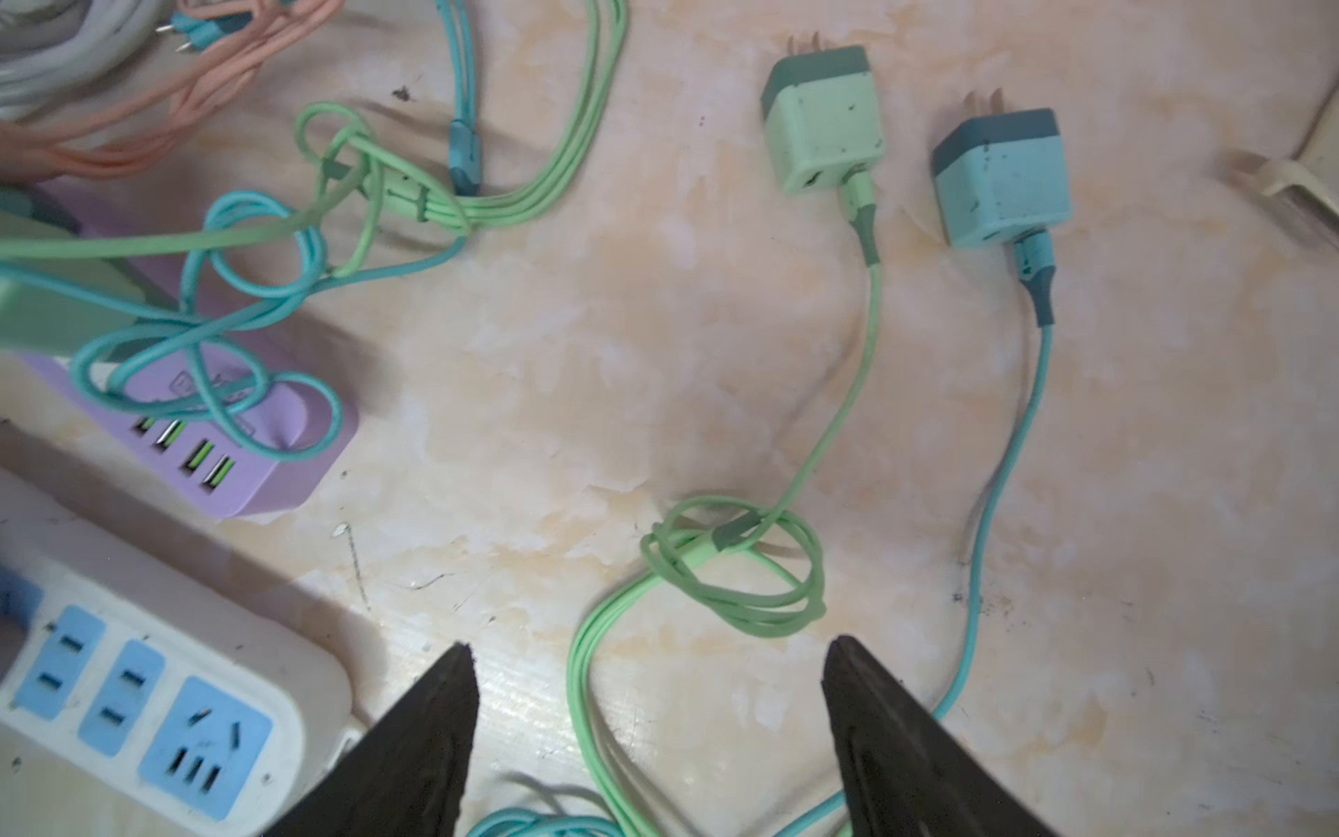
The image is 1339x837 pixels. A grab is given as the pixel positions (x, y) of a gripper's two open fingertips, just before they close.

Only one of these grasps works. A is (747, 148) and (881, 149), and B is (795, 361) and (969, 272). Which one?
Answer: A

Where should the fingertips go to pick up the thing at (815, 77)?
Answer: [[826, 250], [888, 236]]

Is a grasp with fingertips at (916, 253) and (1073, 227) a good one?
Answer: Yes

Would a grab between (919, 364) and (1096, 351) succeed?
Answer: No

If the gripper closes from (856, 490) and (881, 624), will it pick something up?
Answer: No

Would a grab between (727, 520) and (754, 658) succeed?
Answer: Yes

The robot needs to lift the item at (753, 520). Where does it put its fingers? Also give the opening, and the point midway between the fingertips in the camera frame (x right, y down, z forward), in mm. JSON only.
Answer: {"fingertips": [[621, 594], [849, 539]], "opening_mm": 90, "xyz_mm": [33, 60, 179]}

